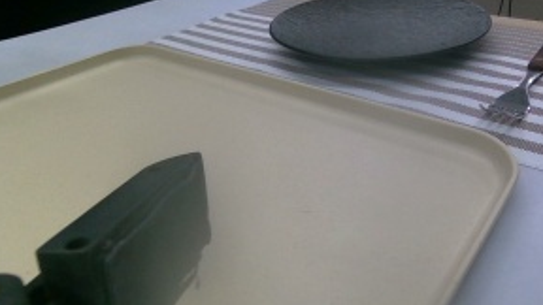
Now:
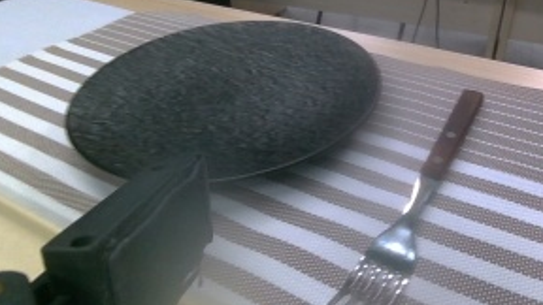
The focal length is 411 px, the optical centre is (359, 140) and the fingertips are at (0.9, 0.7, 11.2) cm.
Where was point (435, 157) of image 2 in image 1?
[538, 58]
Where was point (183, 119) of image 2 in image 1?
[347, 36]
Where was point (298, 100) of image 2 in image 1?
[428, 28]
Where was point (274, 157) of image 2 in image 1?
[420, 51]
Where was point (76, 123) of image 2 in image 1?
[278, 37]
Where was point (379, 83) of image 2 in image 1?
[490, 21]
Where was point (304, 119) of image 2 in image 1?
[435, 36]
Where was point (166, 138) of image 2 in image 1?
[339, 44]
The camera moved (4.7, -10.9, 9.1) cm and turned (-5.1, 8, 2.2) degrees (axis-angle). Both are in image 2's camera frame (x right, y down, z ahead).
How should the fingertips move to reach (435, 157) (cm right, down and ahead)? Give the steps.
Match in image 1: (538, 58)
Lens distortion: small
Corrected for the turn = (538, 58) rotated by (5.1, -8, -2.2) degrees = (473, 19)
Shift in y = 19 - 157 = -138 px
Pixels from centre = 19 - 140 = -121 px
Depth = (focal length · move down - pixels from centre · move ahead) / shift = (411 · (-10.9) - (-121) · 9.1) / (-138) = (-4479.9 - (-1101.1)) / (-138) = -3378.8 / (-138) = 24.5 cm
Right of the camera = (x - centre x) · depth / focal length = (435 - 359) · 24.5 / 411 = 4.5 cm
Down from the camera = (y - centre y) · depth / focal length = (157 - 140) · 24.5 / 411 = 1.0 cm
Offset = (right, down, depth) - fingertips = (4.5, 1.0, 24.5) - (0.9, 0.7, 11.2) = (3.6, 0.3, 13.3) cm
If I closed now, would that point be between the fingertips? no
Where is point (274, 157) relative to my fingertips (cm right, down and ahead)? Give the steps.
Match in image 1: (420, 51)
Lens distortion: small
Corrected for the turn = (420, 51) rotated by (5.1, -8, -2.2) degrees = (359, 12)
Shift in y = 12 - 157 = -145 px
Pixels from centre = 12 - 140 = -128 px
Depth = (focal length · move down - pixels from centre · move ahead) / shift = (411 · (-10.9) - (-128) · 9.1) / (-145) = (-4479.9 - (-1164.8)) / (-145) = -3315.1 / (-145) = 22.9 cm
Right of the camera = (x - centre x) · depth / focal length = (274 - 359) · 22.9 / 411 = -4.7 cm
Down from the camera = (y - centre y) · depth / focal length = (157 - 140) · 22.9 / 411 = 0.9 cm
Offset = (right, down, depth) - fingertips = (-4.7, 0.9, 22.9) - (0.9, 0.7, 11.2) = (-5.6, 0.2, 11.7) cm
If I closed now, would that point be between the fingertips? no
